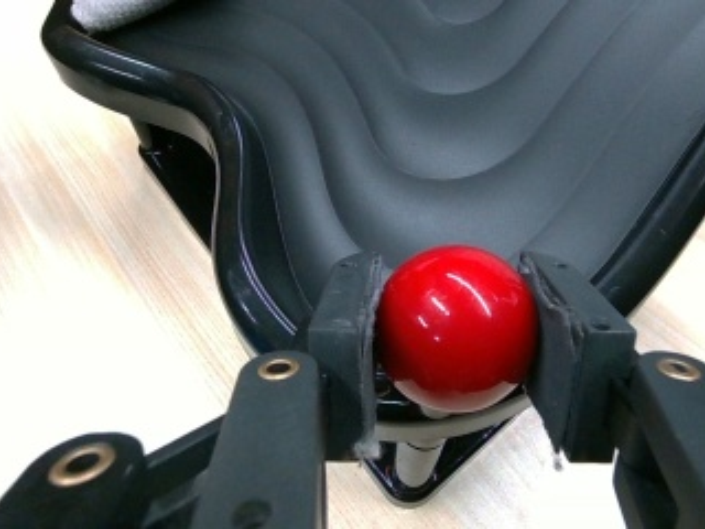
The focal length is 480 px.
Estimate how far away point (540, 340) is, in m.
0.087
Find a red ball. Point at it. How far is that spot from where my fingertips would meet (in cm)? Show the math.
Where the fingertips would meet: pixel (444, 292), depth ≈ 11.2 cm
Red ball: pixel (457, 311), depth ≈ 8.4 cm
Ahead = object depth - fingertip depth = 8.4 - 11.2 = -2.8 cm
Right of the fingertips ≈ 0.0 cm
Down from the fingertips ≈ 0.2 cm
Total distance = √(ahead² + right² + down²) = √((-2.8)² + 0.0² + 0.2²) = 2.8 cm
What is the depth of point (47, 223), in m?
0.278
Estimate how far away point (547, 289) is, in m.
0.088
